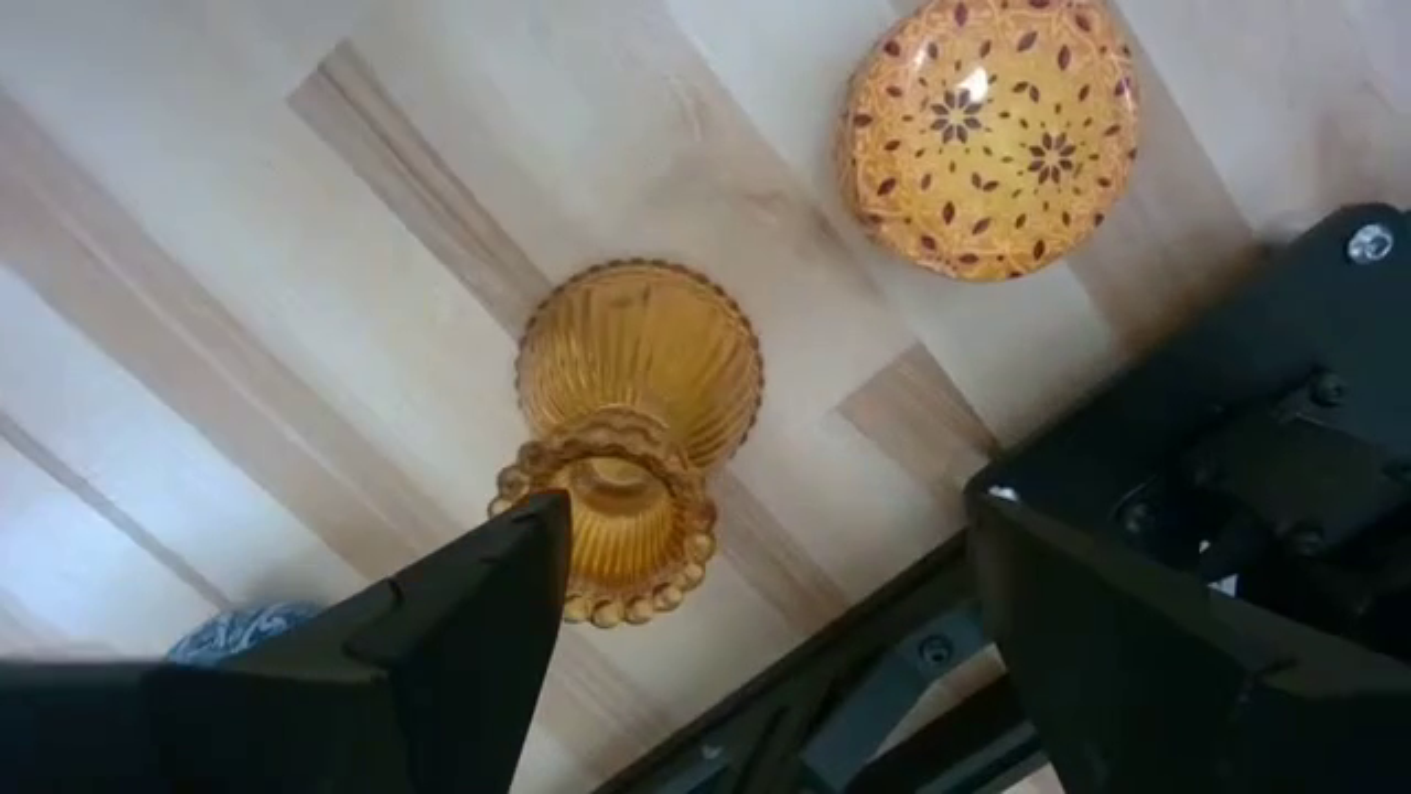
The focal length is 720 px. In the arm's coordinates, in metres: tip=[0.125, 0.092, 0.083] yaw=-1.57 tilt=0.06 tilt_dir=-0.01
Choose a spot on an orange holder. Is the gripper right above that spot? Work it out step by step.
Orange holder: at (640, 365)
Going straight down, the gripper lands at: (746, 384)
Error right in the image ≈ -0.025 m
Error up in the image ≈ 0.009 m
Image right, in the arm's axes = (cos(yaw), sin(yaw)) = (cos(-1.57), sin(-1.57)) = (0.001, -1.000)
Image up, in the arm's axes = (-sin(yaw), cos(yaw)) = (1.000, 0.001)
Move = error right · image right + error up · image up = -0.025 · (0.001, -1.000) + 0.009 · (1.000, 0.001) = (0.009, 0.025) m
Target = tip + move = (0.125, 0.092) + (0.009, 0.025) = (0.134, 0.117) m
Length of the move = √(0.009² + 0.025²) = 0.027 m
Lined up (within 0.02 m)? 0.027 ≥ 0.02, so no
